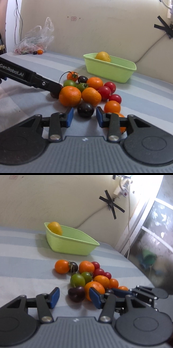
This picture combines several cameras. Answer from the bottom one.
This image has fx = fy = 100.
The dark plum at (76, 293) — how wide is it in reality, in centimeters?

~2.8 cm

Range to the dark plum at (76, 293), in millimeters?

~157 mm

